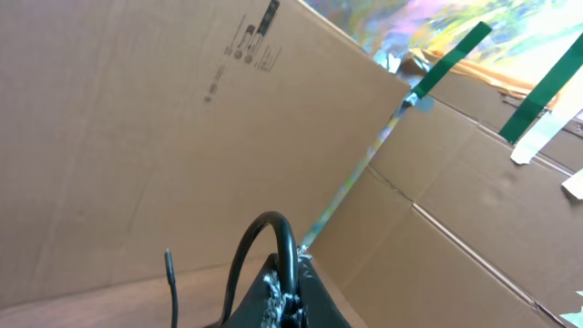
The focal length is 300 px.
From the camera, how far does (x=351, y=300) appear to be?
108.5cm

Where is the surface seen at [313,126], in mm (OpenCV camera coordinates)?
(57, -103, 799)

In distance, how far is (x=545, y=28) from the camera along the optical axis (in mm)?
754

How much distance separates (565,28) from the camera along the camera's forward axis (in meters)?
0.727

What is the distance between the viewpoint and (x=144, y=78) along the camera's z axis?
0.482 meters

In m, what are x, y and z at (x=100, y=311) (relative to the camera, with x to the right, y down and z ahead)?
(-0.426, 0.326, 0.650)

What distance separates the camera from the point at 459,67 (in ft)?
2.914

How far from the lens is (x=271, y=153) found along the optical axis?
76.9 centimetres

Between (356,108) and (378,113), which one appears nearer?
(356,108)

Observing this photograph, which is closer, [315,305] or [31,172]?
[315,305]

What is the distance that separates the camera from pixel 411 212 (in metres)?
0.954

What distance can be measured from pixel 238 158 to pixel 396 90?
1.789ft

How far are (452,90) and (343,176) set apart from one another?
1.433 feet

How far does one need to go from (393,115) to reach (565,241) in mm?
562

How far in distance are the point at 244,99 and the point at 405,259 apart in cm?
72.3

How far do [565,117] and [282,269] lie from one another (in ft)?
3.029

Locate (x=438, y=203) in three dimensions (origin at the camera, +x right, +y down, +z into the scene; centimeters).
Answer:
(44.4, 11.9, 89.7)

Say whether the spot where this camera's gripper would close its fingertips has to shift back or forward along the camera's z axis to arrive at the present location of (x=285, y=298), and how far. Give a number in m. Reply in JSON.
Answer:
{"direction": "back", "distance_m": 0.023}

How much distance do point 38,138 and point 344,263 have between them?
0.982 metres

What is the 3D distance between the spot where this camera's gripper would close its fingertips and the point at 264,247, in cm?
98.2

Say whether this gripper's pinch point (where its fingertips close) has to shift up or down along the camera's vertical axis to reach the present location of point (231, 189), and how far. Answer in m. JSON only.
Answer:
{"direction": "down", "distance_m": 0.032}

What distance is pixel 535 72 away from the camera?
0.758 meters

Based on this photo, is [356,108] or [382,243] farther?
[382,243]

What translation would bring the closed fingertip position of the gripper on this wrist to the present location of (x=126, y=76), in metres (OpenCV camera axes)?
(-0.262, -0.172, 0.370)

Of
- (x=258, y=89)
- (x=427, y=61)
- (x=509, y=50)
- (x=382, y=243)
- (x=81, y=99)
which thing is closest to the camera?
(x=81, y=99)

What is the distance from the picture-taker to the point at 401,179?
99.0cm

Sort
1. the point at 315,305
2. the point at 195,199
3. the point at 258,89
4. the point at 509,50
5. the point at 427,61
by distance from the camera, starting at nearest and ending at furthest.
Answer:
the point at 315,305 < the point at 258,89 < the point at 195,199 < the point at 509,50 < the point at 427,61
